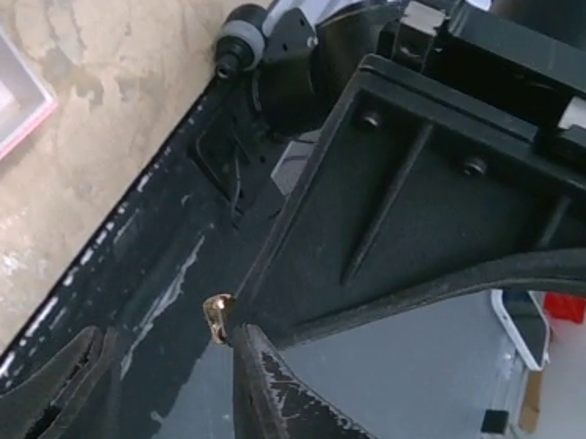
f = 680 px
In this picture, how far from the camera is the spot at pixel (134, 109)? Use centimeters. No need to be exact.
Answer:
45
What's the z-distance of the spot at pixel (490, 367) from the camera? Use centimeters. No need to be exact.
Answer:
82
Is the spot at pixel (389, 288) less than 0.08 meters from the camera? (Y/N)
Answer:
N
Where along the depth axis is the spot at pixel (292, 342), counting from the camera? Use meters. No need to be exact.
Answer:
0.18
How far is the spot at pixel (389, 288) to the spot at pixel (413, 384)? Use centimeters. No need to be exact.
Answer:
52
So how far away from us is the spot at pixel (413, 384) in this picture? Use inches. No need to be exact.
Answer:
26
